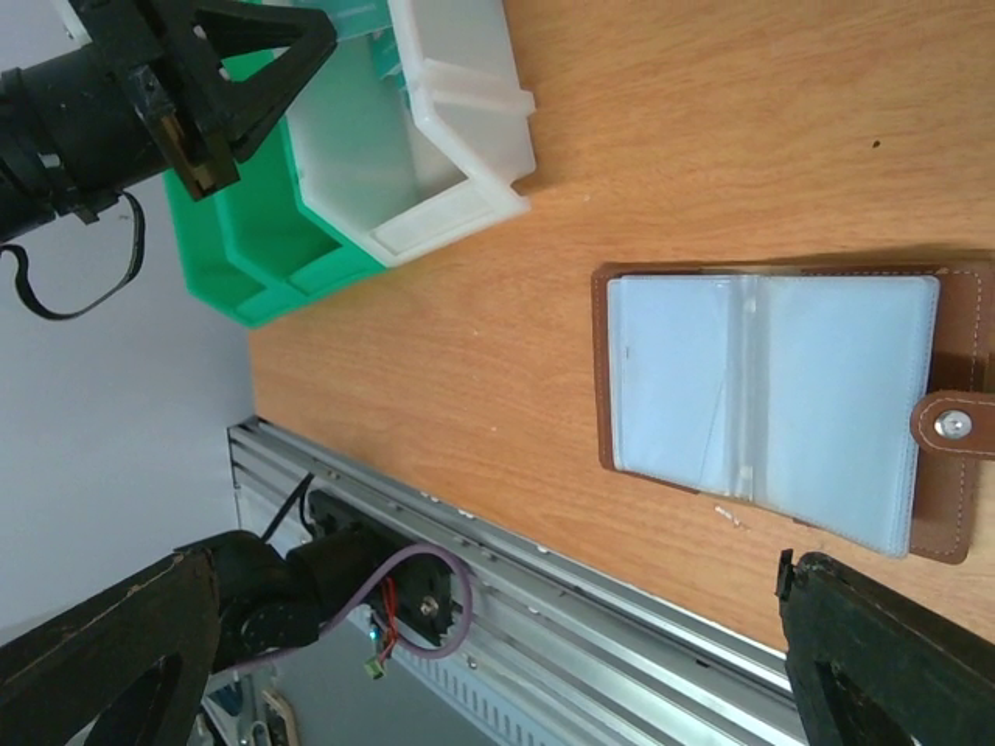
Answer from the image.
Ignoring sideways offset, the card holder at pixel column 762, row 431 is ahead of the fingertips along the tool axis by 14.2 cm.
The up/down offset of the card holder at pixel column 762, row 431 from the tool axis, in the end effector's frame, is 5.9 cm down.
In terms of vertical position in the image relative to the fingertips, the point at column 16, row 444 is further up.
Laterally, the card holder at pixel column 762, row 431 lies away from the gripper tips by 10.8 cm to the right.
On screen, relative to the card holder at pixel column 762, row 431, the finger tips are lower.
